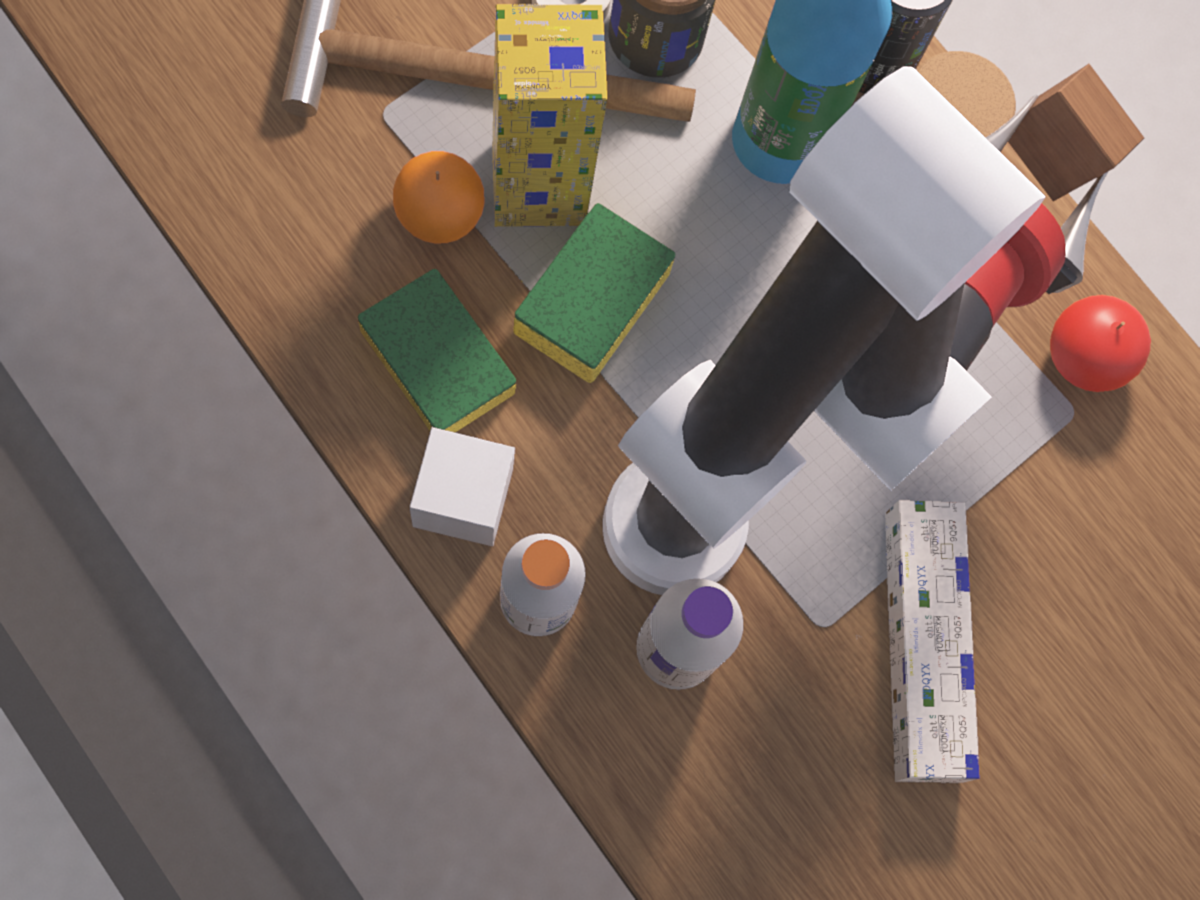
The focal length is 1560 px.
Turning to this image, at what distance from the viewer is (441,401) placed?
1.093m

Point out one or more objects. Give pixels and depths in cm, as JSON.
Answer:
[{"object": "bottle", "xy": [689, 633], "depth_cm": 95.7}]

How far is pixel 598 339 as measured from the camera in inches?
43.41

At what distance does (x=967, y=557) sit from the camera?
1079mm

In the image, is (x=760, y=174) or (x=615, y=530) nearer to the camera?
(x=615, y=530)

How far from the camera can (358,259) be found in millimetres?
1148

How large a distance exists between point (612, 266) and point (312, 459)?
908mm

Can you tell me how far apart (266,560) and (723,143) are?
0.939 m

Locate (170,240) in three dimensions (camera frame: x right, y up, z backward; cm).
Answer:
(-31.4, 15.3, -114.2)

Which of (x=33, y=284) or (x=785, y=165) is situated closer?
(x=785, y=165)

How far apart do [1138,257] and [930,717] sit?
1249 mm

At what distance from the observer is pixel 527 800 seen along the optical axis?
6.055 ft

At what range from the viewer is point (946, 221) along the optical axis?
65.5 centimetres

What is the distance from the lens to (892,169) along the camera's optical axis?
0.660m

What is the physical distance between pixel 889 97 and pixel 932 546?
0.479 metres

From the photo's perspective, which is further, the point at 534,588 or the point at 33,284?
the point at 33,284

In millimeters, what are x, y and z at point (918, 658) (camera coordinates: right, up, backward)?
(215, -141, -1056)

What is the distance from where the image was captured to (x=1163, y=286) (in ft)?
6.867
